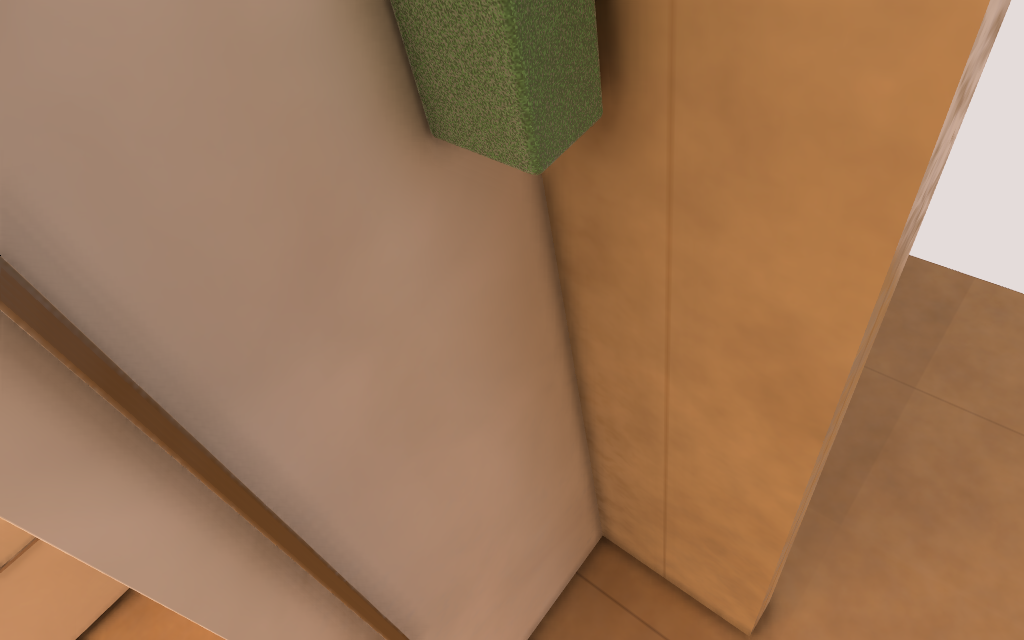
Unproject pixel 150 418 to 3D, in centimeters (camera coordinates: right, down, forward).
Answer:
(-25.0, 6.8, 46.5)

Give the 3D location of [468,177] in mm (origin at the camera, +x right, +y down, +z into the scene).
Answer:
(-45, -146, 689)

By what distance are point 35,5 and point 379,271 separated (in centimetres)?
33.7

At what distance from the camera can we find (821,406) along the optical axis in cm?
74.8

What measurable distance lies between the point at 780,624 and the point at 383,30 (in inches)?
56.70

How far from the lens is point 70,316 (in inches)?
17.28

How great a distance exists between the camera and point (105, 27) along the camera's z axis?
15.22 inches

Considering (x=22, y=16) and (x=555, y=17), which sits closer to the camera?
(x=22, y=16)

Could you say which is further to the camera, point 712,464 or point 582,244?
point 712,464

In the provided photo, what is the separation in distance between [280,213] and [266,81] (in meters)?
0.102

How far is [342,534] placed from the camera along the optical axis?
78.0cm

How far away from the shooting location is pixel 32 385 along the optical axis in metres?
0.438

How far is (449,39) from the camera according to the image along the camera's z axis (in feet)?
1.663

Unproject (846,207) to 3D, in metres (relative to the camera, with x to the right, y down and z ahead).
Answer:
(0.274, -0.092, 0.550)

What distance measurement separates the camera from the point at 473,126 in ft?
1.851

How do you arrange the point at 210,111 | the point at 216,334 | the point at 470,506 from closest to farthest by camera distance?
the point at 210,111 < the point at 216,334 < the point at 470,506

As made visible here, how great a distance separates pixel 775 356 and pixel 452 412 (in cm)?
39.2

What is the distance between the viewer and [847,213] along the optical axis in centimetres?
55.3

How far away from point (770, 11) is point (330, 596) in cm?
76.5

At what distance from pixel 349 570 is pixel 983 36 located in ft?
2.636

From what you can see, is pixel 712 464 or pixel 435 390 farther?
pixel 712 464

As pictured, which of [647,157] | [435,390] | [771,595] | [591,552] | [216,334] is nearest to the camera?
[216,334]

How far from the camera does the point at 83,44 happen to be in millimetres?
382
